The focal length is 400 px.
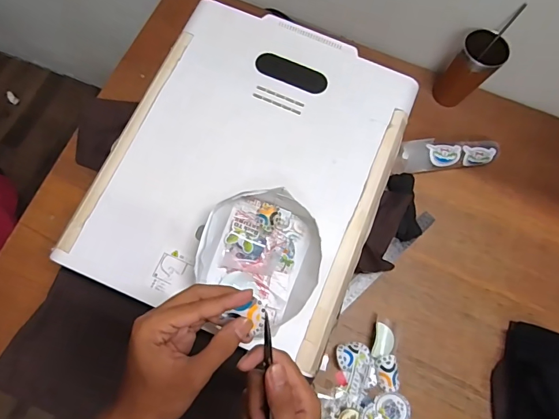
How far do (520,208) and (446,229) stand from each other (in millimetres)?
155

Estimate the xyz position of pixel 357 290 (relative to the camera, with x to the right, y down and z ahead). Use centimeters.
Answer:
(14.2, 14.8, 74.2)

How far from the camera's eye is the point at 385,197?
0.76m

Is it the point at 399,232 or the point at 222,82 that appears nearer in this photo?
the point at 222,82

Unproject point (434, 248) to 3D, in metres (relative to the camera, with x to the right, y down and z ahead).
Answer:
(0.293, 0.074, 0.785)

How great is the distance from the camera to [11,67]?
66.36 inches

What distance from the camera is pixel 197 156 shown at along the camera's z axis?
60.9cm

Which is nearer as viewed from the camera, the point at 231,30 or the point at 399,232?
the point at 231,30

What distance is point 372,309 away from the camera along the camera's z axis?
736mm

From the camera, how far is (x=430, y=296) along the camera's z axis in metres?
0.74

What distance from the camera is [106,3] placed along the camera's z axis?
1.77 metres

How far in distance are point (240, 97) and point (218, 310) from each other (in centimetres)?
40.7

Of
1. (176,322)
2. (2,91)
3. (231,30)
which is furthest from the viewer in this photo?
(2,91)

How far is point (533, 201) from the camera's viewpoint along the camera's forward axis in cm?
82.7

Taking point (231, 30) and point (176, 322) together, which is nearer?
point (176, 322)

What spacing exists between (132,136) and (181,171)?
9.5cm

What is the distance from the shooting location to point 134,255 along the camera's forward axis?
554mm

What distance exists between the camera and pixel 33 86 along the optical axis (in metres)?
1.66

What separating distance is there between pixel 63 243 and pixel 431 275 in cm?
62.5

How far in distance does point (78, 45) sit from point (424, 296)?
1.86 metres

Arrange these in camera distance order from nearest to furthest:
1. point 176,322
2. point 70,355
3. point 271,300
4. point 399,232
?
point 176,322
point 271,300
point 70,355
point 399,232

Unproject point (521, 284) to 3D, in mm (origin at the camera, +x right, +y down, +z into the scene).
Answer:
(447, 139, 778)

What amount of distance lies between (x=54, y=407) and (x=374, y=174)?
0.61 metres
